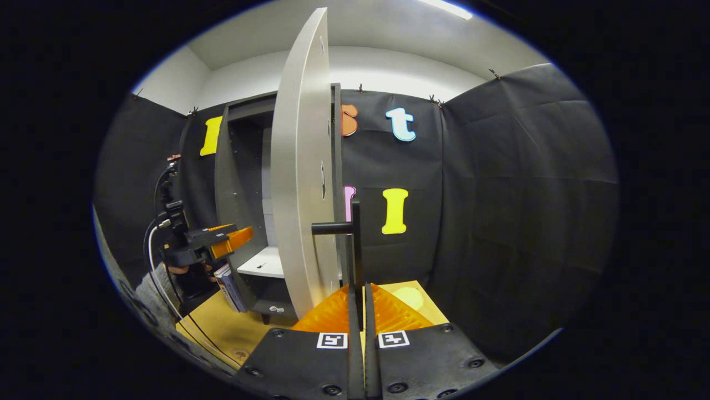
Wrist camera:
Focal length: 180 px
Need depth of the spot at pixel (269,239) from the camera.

28.3 inches

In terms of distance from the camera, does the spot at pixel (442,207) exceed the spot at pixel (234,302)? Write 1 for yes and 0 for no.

1

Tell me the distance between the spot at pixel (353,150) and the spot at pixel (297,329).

37.4 inches

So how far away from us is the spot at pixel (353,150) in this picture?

36.5 inches

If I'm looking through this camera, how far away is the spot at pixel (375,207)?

38.5 inches

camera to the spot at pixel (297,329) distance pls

2.7 inches

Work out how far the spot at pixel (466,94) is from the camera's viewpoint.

28.2 inches

